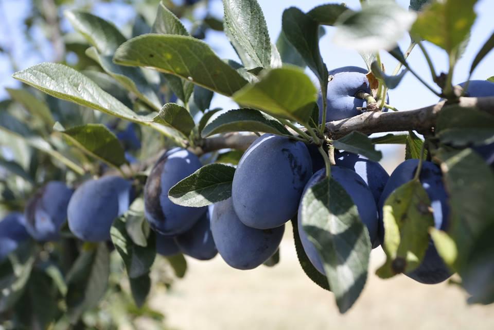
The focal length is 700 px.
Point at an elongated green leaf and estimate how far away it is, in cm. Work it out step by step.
Pixel: (82, 92)
Edges: (16, 72), (179, 137)
Apparent span = √((179 − 16)² + (137 − 72)²) = 175 px
Physical span ≈ 8.3 cm
Distance from the camera = focal length × physical span ÷ apparent span = 700 × 8.3 ÷ 175 = 33.2 cm
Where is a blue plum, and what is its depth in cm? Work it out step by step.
Pixel: (440, 215)
Edges: (413, 159), (435, 283)
Apparent span = √((435 − 413)² + (283 − 159)²) = 126 px
Physical span ≈ 5.0 cm
Distance from the camera = focal length × physical span ÷ apparent span = 700 × 5.0 ÷ 126 = 27.8 cm
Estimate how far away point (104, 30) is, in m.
0.44
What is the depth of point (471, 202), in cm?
23.9
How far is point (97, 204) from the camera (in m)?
0.41
